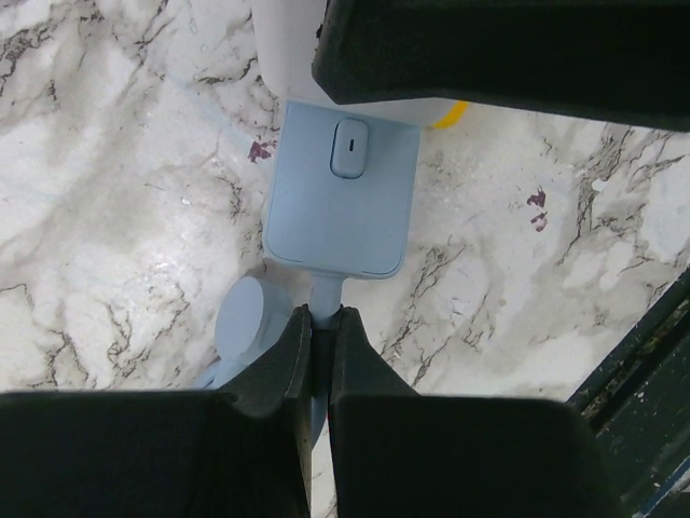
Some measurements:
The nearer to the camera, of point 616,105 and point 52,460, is point 52,460.
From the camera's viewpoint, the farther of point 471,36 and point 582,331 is point 582,331.
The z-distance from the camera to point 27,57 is 16.9cm.
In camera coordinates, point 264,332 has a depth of 16.8cm.
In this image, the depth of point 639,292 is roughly 22.7cm.
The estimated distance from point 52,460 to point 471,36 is 8.2cm.
